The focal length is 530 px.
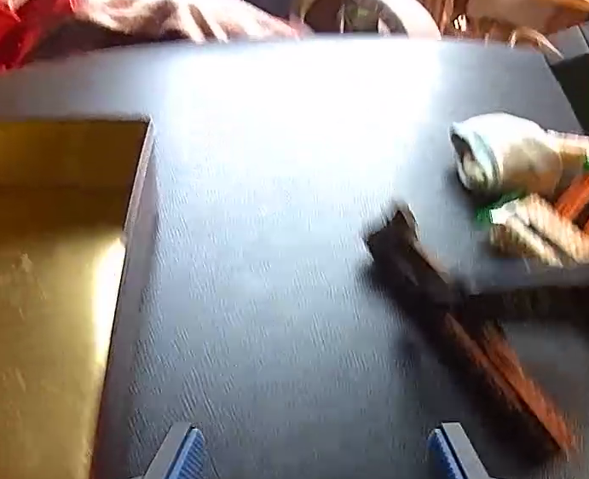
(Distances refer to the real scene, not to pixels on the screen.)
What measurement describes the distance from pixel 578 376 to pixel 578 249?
87 mm

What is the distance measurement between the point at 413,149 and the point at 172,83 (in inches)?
8.21

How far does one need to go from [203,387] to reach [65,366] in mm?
65

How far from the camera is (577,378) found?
245 mm

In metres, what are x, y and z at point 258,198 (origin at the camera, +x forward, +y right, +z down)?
(0.324, -0.022, -0.026)

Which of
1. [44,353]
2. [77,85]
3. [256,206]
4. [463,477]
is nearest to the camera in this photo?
[463,477]

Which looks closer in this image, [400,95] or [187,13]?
[400,95]

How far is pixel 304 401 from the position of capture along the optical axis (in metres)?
0.223

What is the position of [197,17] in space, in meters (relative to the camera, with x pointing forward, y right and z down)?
(0.583, -0.117, -0.268)

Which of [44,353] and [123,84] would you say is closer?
[44,353]

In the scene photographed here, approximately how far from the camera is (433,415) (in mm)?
223

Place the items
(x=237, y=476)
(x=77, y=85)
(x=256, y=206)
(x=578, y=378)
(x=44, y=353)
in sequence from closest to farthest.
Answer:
(x=237, y=476)
(x=44, y=353)
(x=578, y=378)
(x=256, y=206)
(x=77, y=85)

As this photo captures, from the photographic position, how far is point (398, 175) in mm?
359

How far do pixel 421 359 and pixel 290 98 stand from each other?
25.9cm

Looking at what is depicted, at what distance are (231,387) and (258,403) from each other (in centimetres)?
1.5

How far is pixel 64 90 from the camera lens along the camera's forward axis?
413mm

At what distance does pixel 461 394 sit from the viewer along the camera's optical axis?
233mm

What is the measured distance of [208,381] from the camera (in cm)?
22.6

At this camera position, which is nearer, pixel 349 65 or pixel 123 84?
pixel 123 84

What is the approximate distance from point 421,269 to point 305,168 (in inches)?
4.74

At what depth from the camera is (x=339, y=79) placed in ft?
1.506

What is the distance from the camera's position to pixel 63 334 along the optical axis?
229 millimetres

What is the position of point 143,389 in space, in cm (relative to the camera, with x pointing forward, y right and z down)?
(21.9, -6.8, 6.6)
